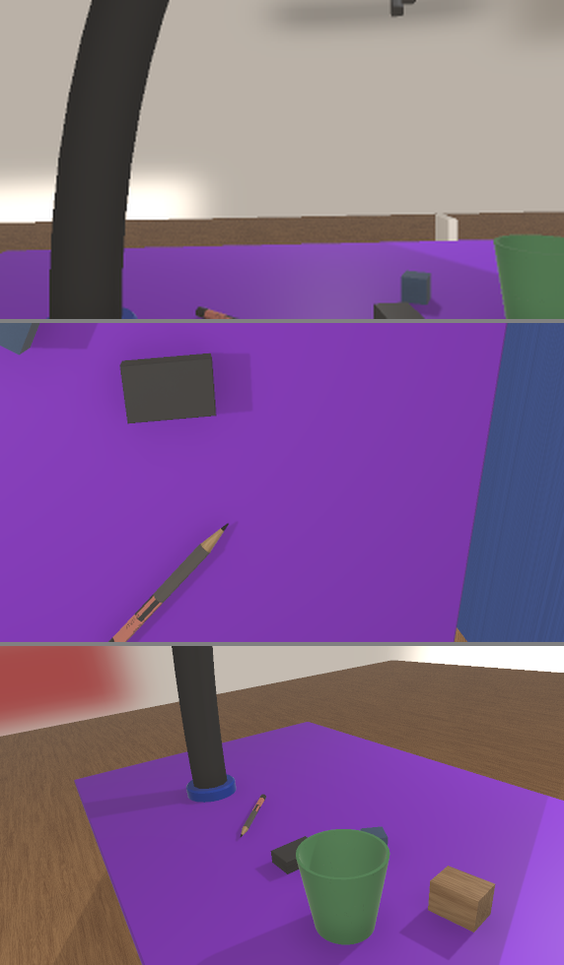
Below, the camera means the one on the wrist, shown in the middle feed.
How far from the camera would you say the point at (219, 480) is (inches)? I'd estimate 16.2 in.
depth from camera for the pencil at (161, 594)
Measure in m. I'd estimate 0.424 m.
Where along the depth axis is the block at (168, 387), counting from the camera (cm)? Close to 36.5 cm.
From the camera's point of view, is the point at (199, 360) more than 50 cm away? nope
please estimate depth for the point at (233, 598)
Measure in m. I'd say 0.446 m.
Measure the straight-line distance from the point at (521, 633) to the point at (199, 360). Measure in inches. Just about 31.0 in.
